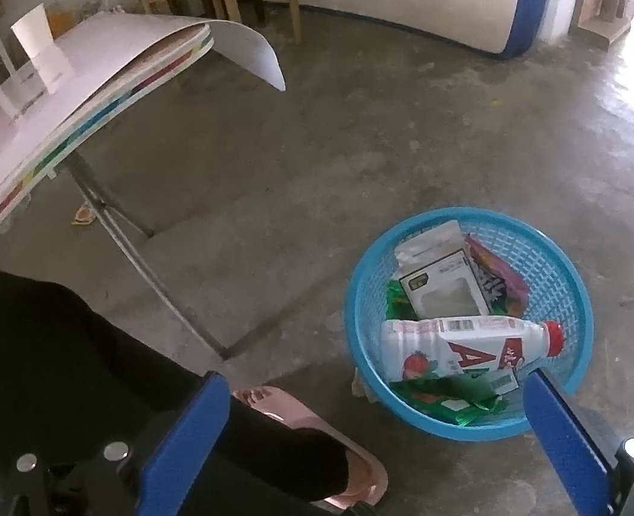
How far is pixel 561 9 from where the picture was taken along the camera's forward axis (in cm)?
94.2

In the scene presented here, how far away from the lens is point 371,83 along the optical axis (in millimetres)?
1004

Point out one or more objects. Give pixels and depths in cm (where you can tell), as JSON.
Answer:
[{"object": "white plastic bottle", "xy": [460, 350], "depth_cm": 33.7}, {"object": "clear window", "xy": [439, 290]}, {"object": "round blue mesh basket", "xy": [556, 275]}]

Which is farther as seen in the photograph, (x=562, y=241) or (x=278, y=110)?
(x=278, y=110)

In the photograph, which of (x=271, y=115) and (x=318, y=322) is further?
(x=271, y=115)

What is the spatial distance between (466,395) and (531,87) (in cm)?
97.9

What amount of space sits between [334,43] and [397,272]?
1.142m

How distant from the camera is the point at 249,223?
0.786m

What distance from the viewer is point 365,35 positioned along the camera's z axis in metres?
1.214

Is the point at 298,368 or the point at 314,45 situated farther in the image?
the point at 314,45

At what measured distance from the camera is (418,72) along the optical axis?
1.007 metres

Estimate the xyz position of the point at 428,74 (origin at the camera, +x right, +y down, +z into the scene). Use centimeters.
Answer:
(32.3, -57.4, 99.5)

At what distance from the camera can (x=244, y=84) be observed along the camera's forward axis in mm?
1137

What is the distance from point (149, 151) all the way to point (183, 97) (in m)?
0.285

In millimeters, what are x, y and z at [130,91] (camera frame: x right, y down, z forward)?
(-110, -94, 174)

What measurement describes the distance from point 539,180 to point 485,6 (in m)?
0.674

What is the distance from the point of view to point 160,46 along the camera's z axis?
18.6 centimetres

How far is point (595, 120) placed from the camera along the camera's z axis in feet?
2.571
